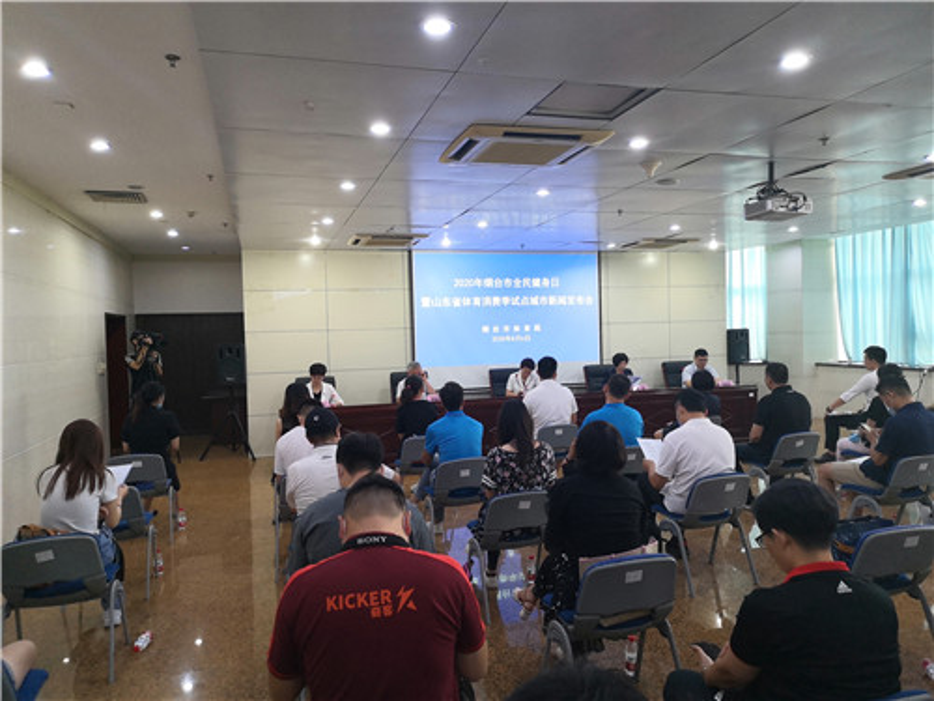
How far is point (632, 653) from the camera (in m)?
3.340
